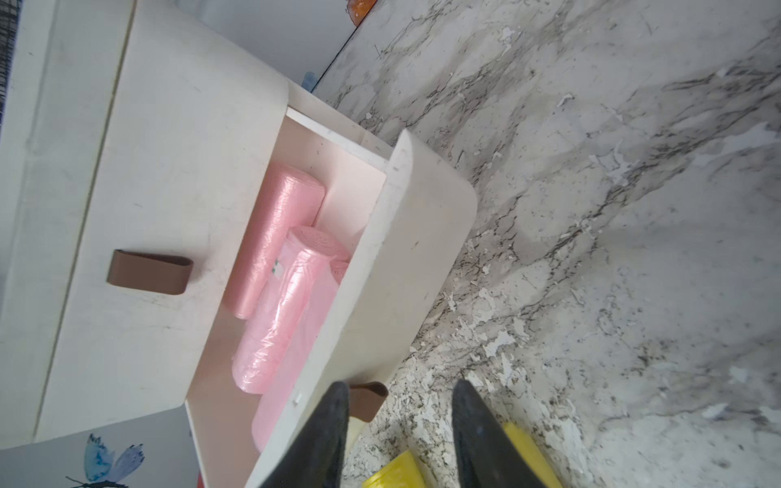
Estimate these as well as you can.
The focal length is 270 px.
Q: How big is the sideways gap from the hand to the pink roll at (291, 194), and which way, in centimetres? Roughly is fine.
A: left 8 cm
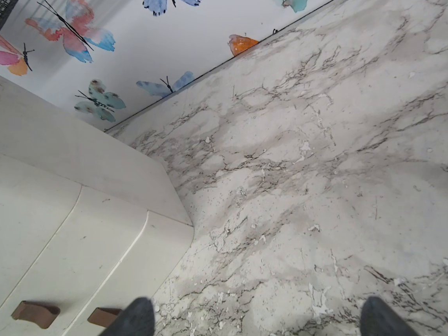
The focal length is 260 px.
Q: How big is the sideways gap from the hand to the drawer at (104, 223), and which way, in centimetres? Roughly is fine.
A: left 15 cm
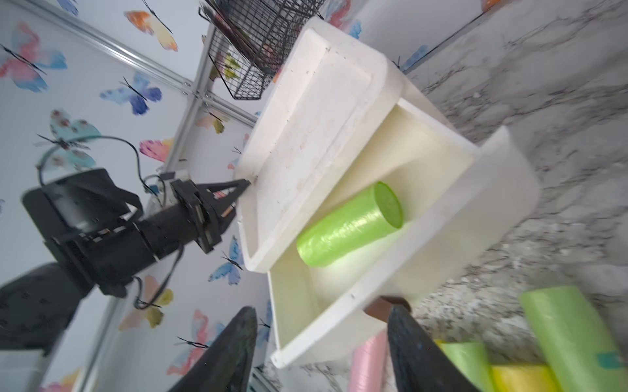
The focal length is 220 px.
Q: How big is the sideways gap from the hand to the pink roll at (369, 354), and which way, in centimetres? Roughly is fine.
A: right 8 cm
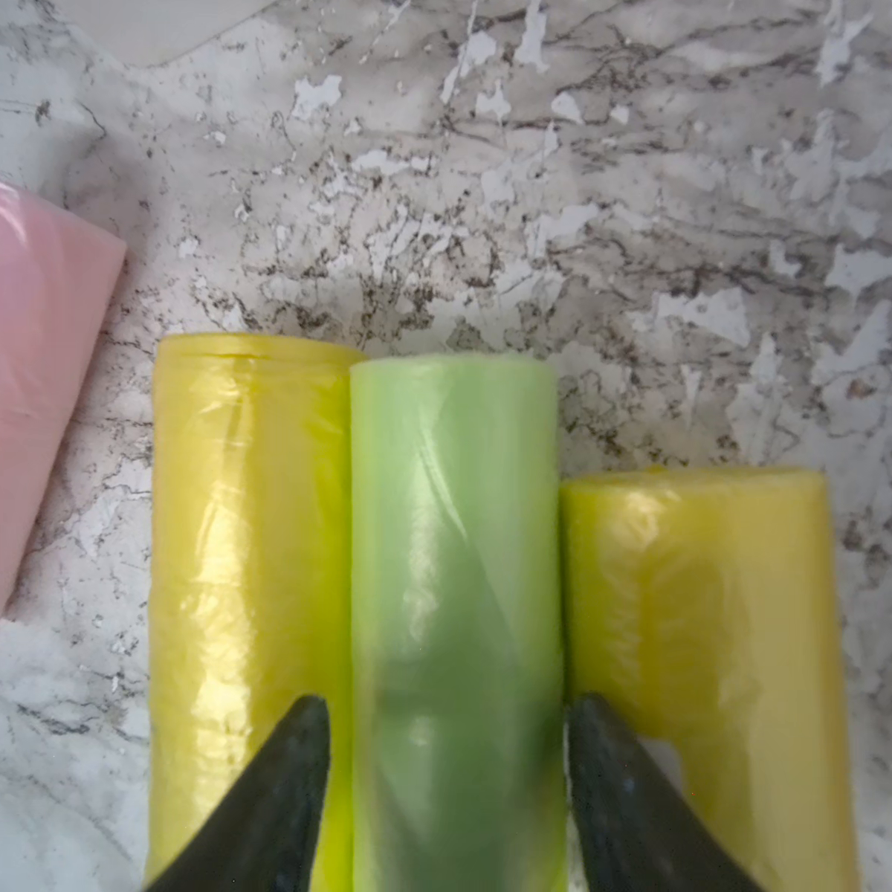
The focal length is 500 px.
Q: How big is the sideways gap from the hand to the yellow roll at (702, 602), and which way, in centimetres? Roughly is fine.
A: right 5 cm
